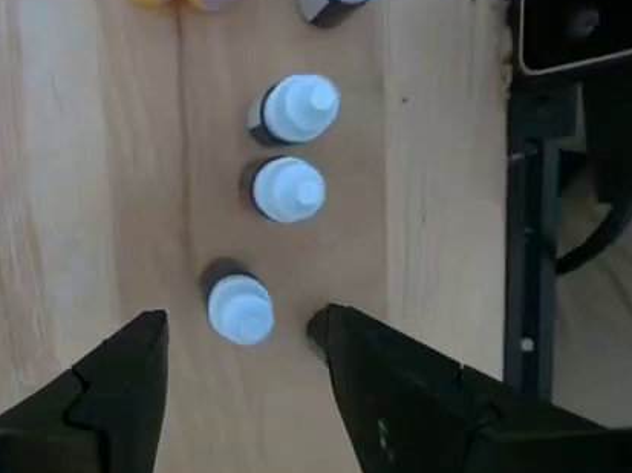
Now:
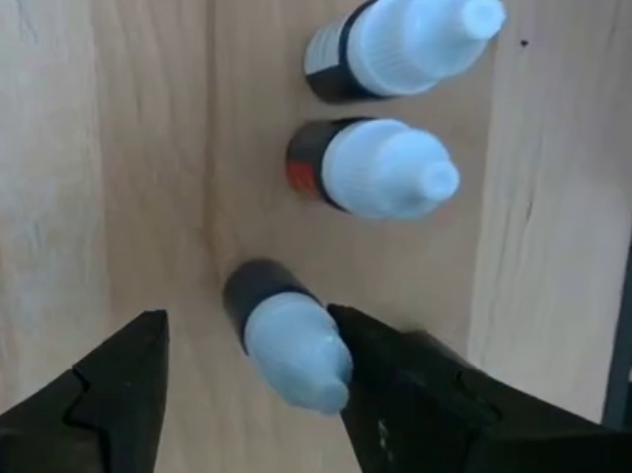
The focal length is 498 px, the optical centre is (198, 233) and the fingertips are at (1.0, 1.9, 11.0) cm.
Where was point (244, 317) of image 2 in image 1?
[207, 294]
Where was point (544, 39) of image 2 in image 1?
[419, 97]
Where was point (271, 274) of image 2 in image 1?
[230, 267]
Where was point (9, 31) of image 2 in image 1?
[48, 112]
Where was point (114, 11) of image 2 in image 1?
[117, 98]
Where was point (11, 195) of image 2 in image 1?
[50, 222]
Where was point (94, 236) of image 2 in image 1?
[106, 248]
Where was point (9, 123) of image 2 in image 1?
[48, 173]
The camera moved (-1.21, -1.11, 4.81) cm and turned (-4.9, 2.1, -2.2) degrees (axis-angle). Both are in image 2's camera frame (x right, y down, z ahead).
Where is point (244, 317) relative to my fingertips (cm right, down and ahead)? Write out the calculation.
Match in image 1: (207, 294)
Lens distortion: small
Corrected for the turn = (207, 294) rotated by (4.9, -2.1, 2.2) degrees = (187, 251)
Parallax in y = 251 - 317 = -66 px
Pixels from centre = 251 - 233 = 18 px
Depth = (focal length * move down - pixels from centre * move ahead) / parallax = (498 * (-1.11) - 18 * 4.81) / (-66) = (-552.78 - 86.58) / (-66) = -639.36 / (-66) = 9.7 cm
Right of the camera = (x - centre x) * depth / focal length = (244 - 198) * 9.7 / 498 = 0.9 cm
Down from the camera = (y - centre y) * depth / focal length = (317 - 233) * 9.7 / 498 = 1.6 cm
Offset = (right, down, depth) - fingertips = (0.9, 1.6, 9.7) - (1.0, 1.9, 11.0) = (-0.1, -0.3, -1.3) cm
Is that point where the fingertips would close? yes
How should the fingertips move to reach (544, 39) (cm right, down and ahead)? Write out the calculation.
Match in image 1: (419, 97)
Lens distortion: small
Corrected for the turn = (419, 97) rotated by (4.9, -2.1, 2.2) degrees = (409, 61)
Parallax in x = 409 - 544 = -135 px
Pixels from centre = 409 - 198 = 211 px
Depth = (focal length * move right - pixels from centre * move ahead) / parallax = (498 * (-1.21) - 211 * 4.81) / (-135) = (-602.58 - 1014.91) / (-135) = -1617.49 / (-135) = 12.0 cm
Right of the camera = (x - centre x) * depth / focal length = (544 - 198) * 12.0 / 498 = 8.3 cm
Down from the camera = (y - centre y) * depth / focal length = (39 - 233) * 12.0 / 498 = -4.7 cm
Offset = (right, down, depth) - fingertips = (8.3, -4.7, 12.0) - (1.0, 1.9, 11.0) = (7.3, -6.6, 1.0) cm
Is that point where the fingertips would close? no
